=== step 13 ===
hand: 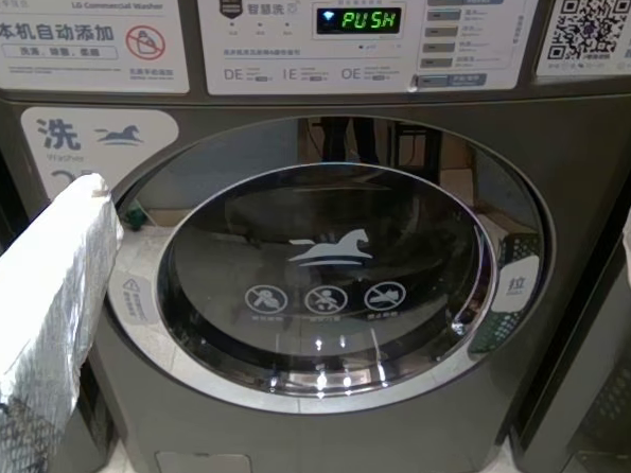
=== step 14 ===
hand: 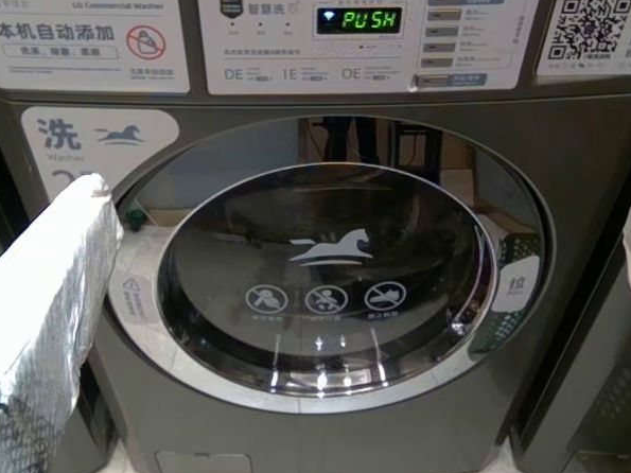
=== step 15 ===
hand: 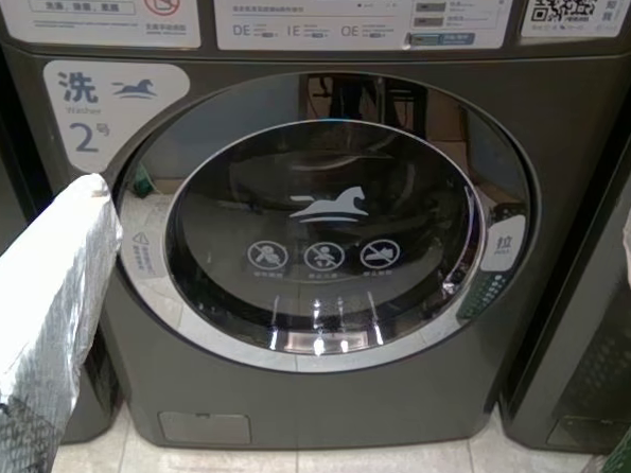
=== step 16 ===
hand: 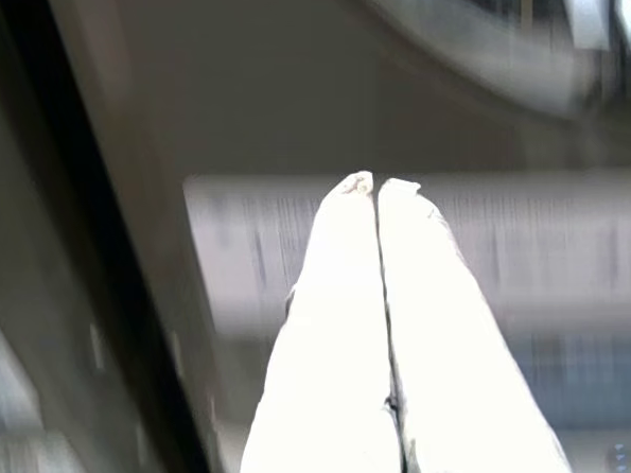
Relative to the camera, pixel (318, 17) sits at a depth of 29.1 cm.
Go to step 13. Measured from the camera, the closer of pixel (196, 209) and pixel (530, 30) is pixel (530, 30).
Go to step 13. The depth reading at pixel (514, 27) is 59.4 cm.
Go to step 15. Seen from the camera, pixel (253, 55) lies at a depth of 68.2 cm.
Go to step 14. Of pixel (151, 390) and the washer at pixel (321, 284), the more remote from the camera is pixel (151, 390).
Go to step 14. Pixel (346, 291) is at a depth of 86.1 cm.
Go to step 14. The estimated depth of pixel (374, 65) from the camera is 60.9 cm.
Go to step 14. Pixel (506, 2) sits 57.5 cm from the camera.
